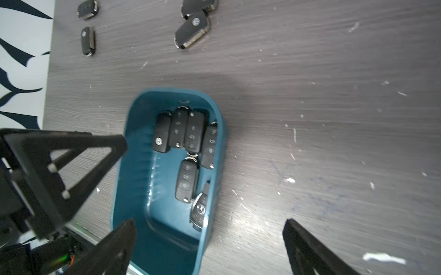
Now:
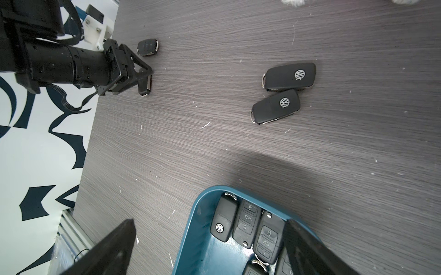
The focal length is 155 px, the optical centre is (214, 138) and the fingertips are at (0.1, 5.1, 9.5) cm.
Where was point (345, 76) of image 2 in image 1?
out of view
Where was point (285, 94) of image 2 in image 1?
[195, 15]
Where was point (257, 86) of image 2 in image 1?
[180, 18]
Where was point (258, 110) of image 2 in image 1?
[179, 35]
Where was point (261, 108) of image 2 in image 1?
[181, 33]
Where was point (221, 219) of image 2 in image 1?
[159, 134]
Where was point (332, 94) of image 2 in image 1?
[231, 9]
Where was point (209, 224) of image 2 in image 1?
[151, 144]
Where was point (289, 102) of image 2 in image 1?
[199, 21]
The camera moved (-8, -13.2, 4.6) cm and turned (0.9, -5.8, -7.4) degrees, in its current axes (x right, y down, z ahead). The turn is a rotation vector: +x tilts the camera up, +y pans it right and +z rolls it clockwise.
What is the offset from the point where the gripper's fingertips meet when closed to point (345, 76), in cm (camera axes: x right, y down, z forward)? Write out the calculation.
In image 1: out of view, so can't triangulate
Estimated depth ≈ 20.0 cm
Right of the camera ≈ 17.0 cm
Down from the camera ≈ -7.5 cm
Offset = (right, down, depth) - fingertips = (17.0, -7.5, 20.0) - (0.1, 5.1, 9.5) = (16.9, -12.6, 10.5) cm
Would closing now pinch that exact spot? no
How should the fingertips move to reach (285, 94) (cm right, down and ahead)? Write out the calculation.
In image 1: (195, 15)
Lens distortion: small, but non-square pixels can throw off triangulation
Estimated depth ≈ 21.8 cm
Right of the camera ≈ 10.0 cm
Down from the camera ≈ -5.7 cm
Offset = (right, down, depth) - fingertips = (10.0, -5.7, 21.8) - (0.1, 5.1, 9.5) = (9.9, -10.8, 12.3) cm
Would closing now pinch that exact spot? no
